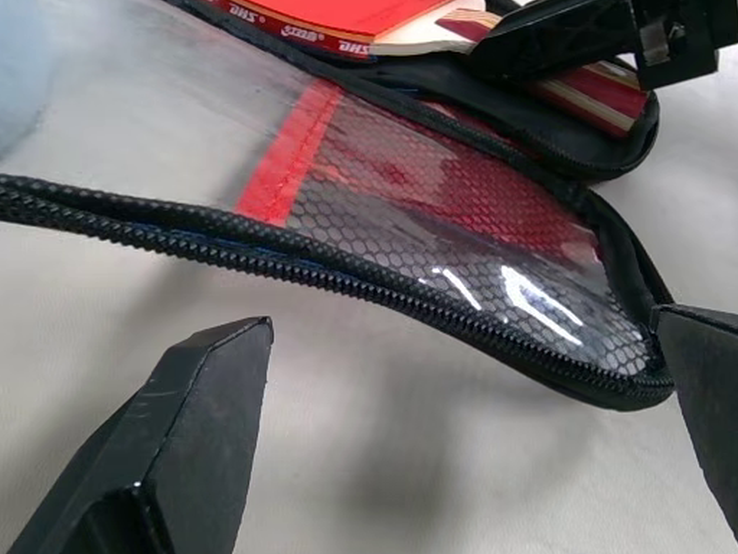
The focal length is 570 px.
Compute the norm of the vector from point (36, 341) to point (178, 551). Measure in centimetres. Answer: 7.3
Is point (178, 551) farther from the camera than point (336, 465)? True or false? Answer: false
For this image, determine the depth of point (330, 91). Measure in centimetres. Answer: 17.1
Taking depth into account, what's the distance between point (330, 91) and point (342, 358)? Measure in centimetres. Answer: 8.5
